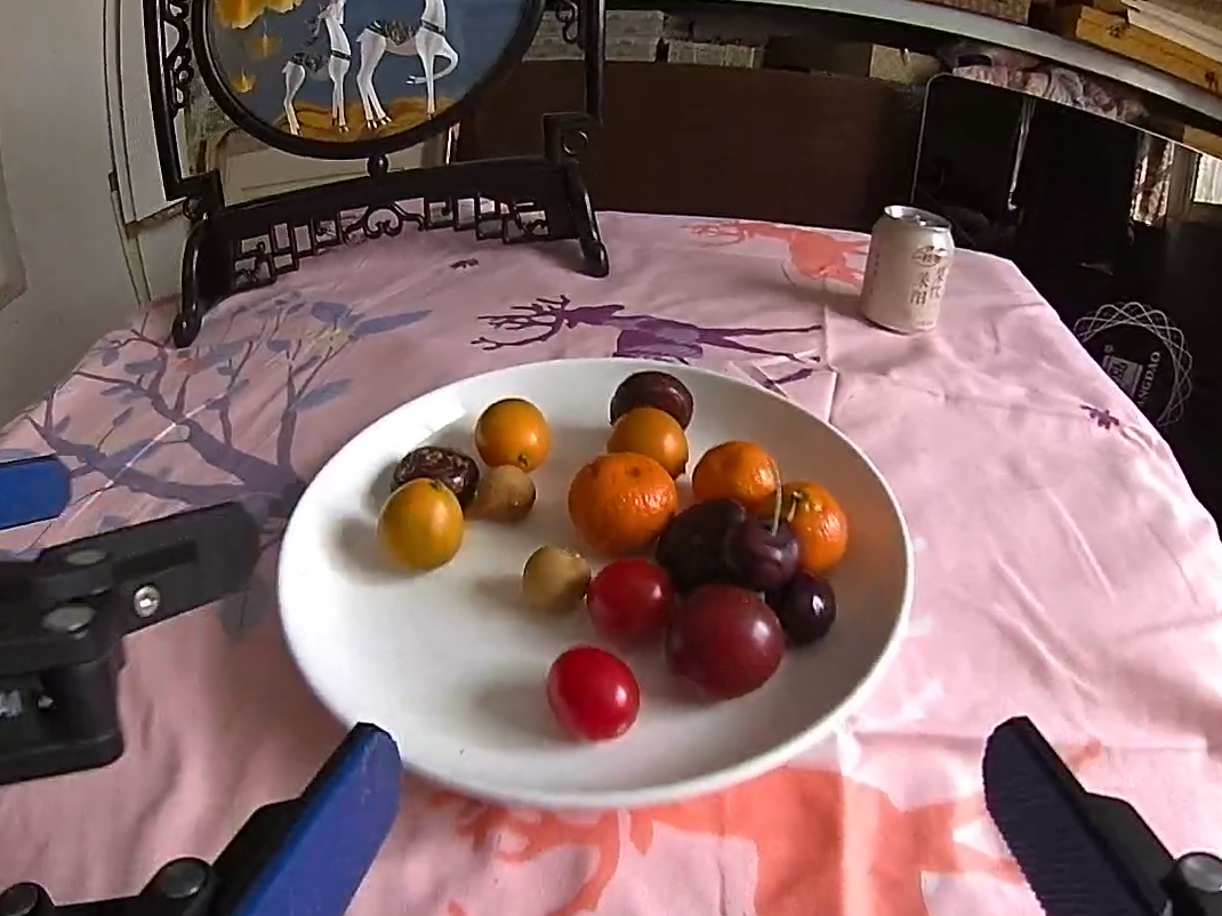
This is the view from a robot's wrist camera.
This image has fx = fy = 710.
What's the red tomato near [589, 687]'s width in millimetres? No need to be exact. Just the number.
28
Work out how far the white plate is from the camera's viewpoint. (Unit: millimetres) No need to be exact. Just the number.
250
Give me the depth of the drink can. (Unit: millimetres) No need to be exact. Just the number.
470
